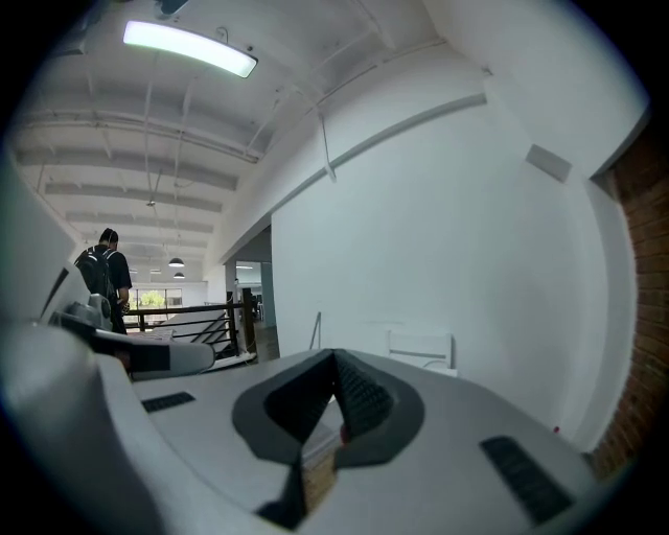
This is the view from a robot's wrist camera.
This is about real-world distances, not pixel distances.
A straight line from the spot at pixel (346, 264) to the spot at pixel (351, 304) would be 0.271 m long.
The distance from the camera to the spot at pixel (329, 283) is 1.166 m.
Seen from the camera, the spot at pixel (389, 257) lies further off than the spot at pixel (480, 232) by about 0.303 m.
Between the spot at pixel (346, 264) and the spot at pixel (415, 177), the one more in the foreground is the spot at pixel (415, 177).
